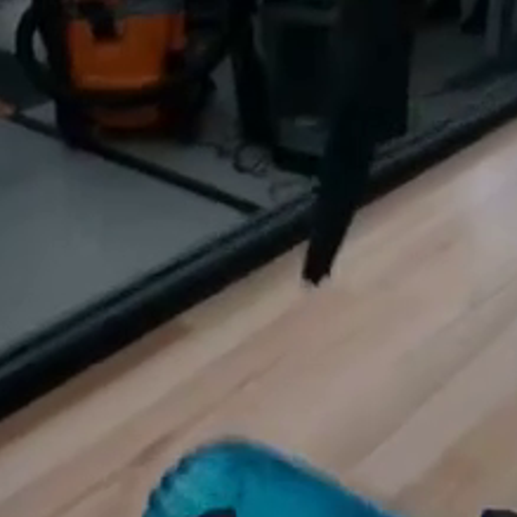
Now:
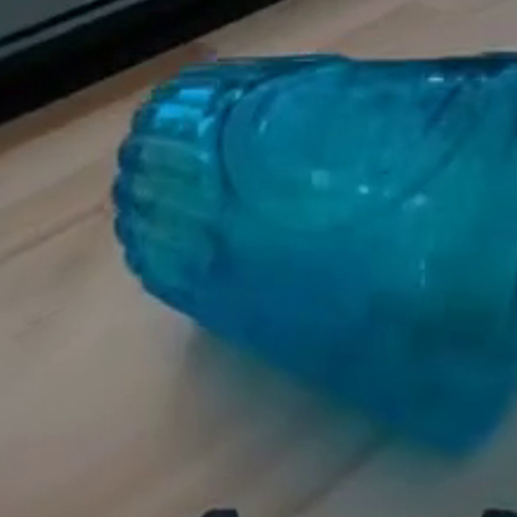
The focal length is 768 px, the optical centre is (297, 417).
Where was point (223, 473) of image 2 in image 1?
out of view
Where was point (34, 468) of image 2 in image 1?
out of view
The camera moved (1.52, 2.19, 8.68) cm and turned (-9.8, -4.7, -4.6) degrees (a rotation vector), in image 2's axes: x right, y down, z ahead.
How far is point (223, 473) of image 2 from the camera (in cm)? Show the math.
Match in image 1: out of view, so can't triangulate
Depth by eye ≈ 15.5 cm
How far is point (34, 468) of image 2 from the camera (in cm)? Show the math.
Match in image 1: out of view, so can't triangulate
Depth by eye ≈ 15.8 cm
